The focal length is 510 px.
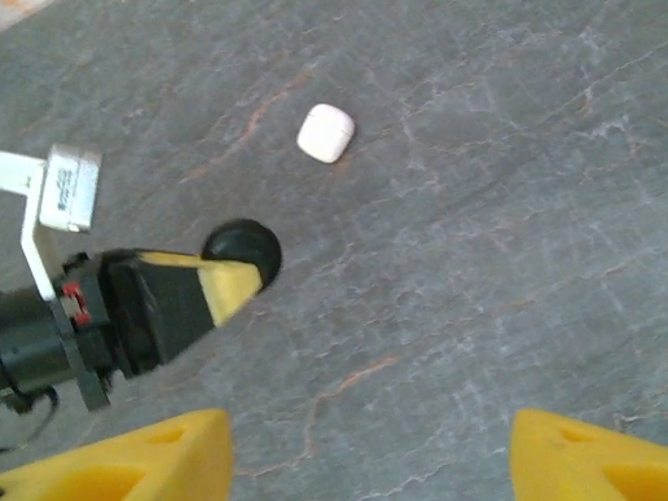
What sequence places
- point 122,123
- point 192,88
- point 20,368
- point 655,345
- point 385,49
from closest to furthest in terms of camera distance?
1. point 20,368
2. point 655,345
3. point 385,49
4. point 192,88
5. point 122,123

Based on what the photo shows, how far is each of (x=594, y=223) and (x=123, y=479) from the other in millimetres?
330

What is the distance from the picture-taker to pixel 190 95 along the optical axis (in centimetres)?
53.8

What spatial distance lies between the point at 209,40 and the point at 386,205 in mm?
287

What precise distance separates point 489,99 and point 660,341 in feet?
0.677

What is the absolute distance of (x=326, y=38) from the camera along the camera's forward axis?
463 millimetres

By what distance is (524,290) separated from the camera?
342mm

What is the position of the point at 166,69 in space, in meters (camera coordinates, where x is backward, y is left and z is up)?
(-0.563, 0.183, 0.199)

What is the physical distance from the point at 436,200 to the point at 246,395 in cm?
23.1

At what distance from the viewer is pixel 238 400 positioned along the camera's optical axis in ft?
1.455

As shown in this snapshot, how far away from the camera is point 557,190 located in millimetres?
342

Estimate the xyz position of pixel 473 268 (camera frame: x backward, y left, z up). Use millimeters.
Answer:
(-363, -101, -13)

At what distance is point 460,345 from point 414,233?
91mm

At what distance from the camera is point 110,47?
620mm

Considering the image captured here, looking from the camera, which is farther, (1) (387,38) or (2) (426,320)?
(1) (387,38)

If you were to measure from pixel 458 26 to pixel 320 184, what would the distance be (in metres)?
0.172

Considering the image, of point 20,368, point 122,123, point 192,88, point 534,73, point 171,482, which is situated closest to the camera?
point 171,482

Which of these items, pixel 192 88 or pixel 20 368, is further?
pixel 192 88

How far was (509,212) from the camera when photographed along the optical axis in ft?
1.168

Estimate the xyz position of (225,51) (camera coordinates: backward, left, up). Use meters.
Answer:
(-0.524, 0.111, 0.205)

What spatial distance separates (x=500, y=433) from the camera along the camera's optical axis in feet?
1.098

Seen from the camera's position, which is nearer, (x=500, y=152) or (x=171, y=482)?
(x=171, y=482)

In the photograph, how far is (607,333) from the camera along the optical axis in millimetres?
313
